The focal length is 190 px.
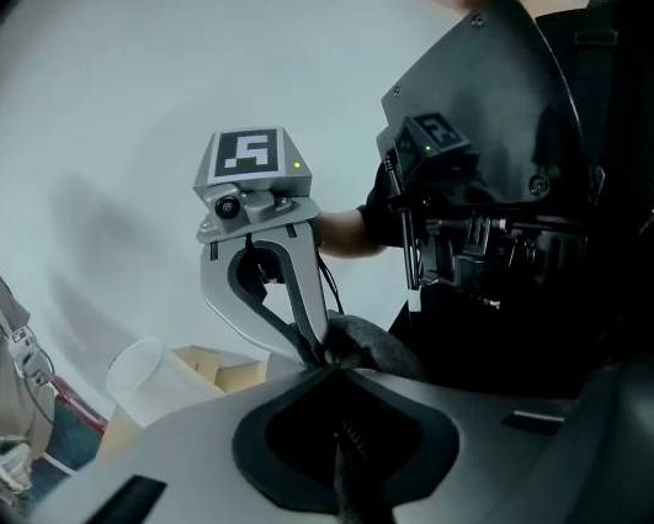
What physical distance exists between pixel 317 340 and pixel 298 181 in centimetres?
10.6

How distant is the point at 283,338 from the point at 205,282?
60mm

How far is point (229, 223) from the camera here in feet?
0.38

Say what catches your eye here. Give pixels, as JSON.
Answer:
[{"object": "bag", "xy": [379, 344]}]

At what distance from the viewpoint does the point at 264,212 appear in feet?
0.40

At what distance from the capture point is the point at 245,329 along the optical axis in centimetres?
9.7

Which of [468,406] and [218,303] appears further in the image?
[218,303]

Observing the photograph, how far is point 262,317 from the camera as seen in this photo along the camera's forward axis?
9.8 centimetres

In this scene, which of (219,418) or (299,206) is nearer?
(219,418)

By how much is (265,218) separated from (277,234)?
0.048 ft

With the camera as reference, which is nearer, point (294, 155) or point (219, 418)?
point (219, 418)

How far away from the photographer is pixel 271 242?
12.0 cm

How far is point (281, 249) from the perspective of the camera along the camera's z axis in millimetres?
118

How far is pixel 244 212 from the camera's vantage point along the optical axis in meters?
0.12

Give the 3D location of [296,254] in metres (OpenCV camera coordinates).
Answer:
(-0.020, -0.005, 0.118)

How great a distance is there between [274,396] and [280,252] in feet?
0.27

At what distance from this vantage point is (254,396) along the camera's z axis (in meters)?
0.07

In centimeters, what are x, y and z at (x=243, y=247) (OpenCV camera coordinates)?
(-5.5, -1.0, 11.7)
